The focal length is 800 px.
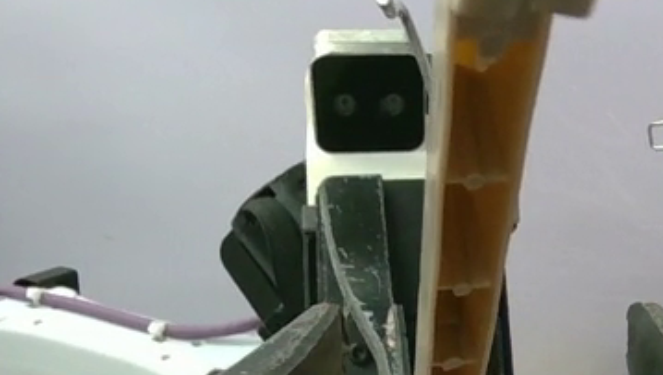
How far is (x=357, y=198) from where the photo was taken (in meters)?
0.280

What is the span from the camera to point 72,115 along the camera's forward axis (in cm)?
84.4

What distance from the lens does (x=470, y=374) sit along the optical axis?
160mm

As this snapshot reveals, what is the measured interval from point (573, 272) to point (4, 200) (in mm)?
572

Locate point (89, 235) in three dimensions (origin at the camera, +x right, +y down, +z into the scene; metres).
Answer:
(-0.234, 0.049, 0.857)

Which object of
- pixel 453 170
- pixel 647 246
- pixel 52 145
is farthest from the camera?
pixel 52 145

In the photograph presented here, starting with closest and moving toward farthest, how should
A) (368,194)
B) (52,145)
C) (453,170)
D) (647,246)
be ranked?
1. (453,170)
2. (368,194)
3. (647,246)
4. (52,145)

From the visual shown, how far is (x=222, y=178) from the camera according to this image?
2.704 ft

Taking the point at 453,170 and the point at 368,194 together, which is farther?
the point at 368,194

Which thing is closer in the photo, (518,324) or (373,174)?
(373,174)

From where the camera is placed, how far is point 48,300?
1.655 feet

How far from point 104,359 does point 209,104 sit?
40.7cm

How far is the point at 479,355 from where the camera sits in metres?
0.154

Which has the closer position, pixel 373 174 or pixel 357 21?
pixel 373 174

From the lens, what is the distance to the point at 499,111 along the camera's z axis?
10.7 cm

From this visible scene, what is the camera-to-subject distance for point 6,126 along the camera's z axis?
858mm

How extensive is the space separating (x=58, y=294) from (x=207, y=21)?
1.231 feet

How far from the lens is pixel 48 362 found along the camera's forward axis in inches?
18.46

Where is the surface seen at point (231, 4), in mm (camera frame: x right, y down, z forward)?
(-89, -173, 801)

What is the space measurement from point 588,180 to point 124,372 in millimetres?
492

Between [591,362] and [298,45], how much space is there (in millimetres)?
434

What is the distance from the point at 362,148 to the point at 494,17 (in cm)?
22.1

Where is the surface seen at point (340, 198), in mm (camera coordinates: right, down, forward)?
(4, 4, 280)
